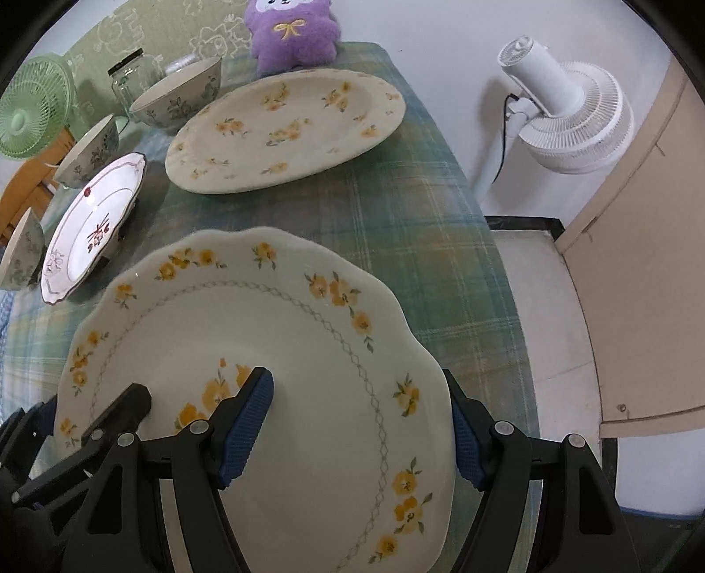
Query: Estimate the distance from the camera to the surface at (x=335, y=105). I need it in metres. Tell me briefly.
Result: Depth: 0.207 metres.
Query: Depth estimate for the surface at (x=483, y=269), please. I need it in metres. Tell me briefly.
Result: Looks like 0.149 metres.
Query: The surface at (x=197, y=317) vs the surface at (x=351, y=223), which is nearer the lens? Tell me briefly.
Result: Looks like the surface at (x=197, y=317).
Query: From the camera, how far is the surface at (x=198, y=241)? I need it in metres. Tell me briefly.
Result: 0.133 metres.
Query: What distance separates the surface at (x=251, y=477) from the camera? I need it in metres. Tell me briefly.
Result: 0.105 metres, roughly.
Query: How far does the camera sit from the surface at (x=160, y=332)? I need it in metres. Tell me briefly.
Result: Roughly 0.129 metres.
Query: Now find how far the surface at (x=251, y=477) is from the surface at (x=483, y=269). I need it in metres. Tell me briefly.
Result: Looks like 0.171 metres.
